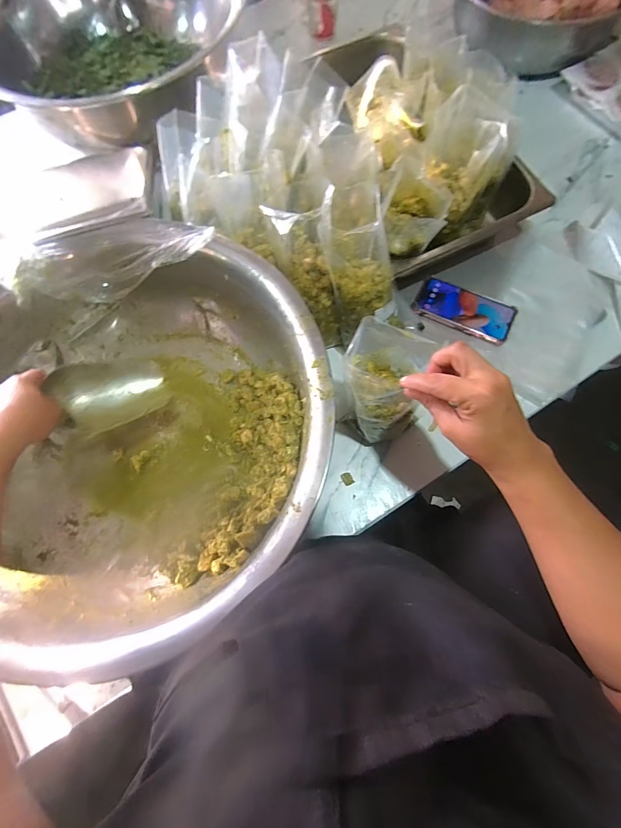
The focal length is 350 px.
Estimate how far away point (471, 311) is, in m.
0.602
